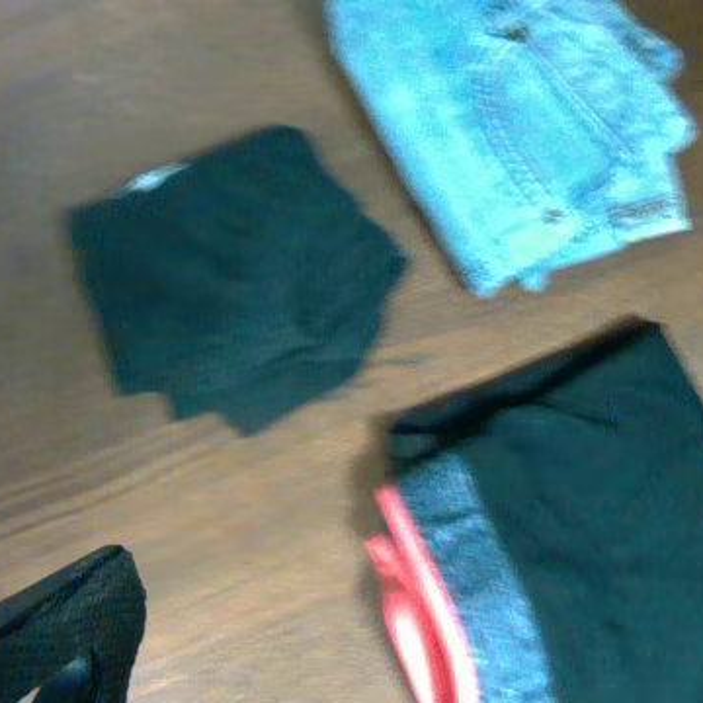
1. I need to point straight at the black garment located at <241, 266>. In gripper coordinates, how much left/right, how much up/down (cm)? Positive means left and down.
(11.1, 3.1)
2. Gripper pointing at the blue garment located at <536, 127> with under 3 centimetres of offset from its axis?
no
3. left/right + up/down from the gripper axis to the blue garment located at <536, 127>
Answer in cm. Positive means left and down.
(-5.1, -3.7)
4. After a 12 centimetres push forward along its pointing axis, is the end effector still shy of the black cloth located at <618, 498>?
yes
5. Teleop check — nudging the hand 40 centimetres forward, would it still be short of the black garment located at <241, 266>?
no
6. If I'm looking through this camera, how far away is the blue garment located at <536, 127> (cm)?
35.4
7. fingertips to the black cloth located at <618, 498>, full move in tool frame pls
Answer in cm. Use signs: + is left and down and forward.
(-9.2, 14.0, 20.1)
